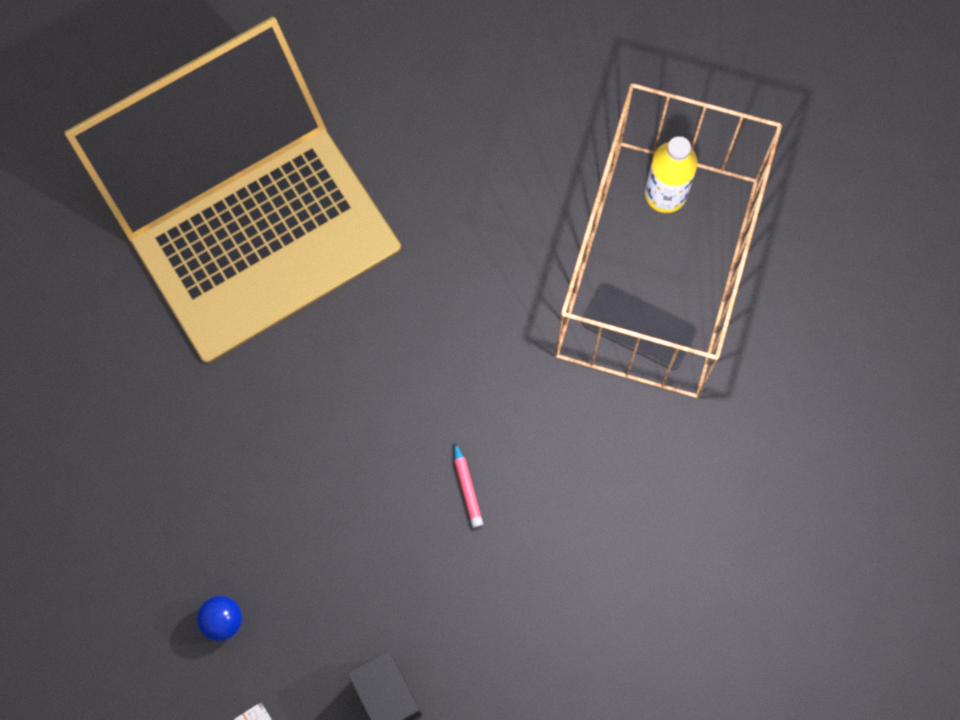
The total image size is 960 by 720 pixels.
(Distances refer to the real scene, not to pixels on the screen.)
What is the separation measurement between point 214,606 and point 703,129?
98.4 cm

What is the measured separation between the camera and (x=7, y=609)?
2122 millimetres

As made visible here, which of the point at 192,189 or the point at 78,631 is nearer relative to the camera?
the point at 78,631

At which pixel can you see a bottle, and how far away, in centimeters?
(671,175), 216.1 centimeters

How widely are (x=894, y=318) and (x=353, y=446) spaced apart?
78.9 centimetres

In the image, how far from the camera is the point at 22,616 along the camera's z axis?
6.952 feet

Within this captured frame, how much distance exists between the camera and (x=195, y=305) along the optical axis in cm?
222.9

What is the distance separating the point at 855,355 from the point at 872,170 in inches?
11.25

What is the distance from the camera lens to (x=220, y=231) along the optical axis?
225.9cm

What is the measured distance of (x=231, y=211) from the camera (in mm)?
2268

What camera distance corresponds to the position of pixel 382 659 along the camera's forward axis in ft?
6.59

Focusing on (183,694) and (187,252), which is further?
(187,252)

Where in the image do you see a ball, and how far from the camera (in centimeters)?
(219, 618), 205.9 centimeters

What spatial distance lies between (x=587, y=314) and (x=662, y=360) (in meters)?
0.12

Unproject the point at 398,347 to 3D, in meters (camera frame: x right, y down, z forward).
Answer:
(-0.116, -0.018, 2.223)

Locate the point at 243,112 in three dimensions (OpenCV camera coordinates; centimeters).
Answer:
(-33.6, -35.1, 222.4)

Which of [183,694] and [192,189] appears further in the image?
[192,189]

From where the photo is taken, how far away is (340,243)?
2.25m

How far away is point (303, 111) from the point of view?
2.27 metres
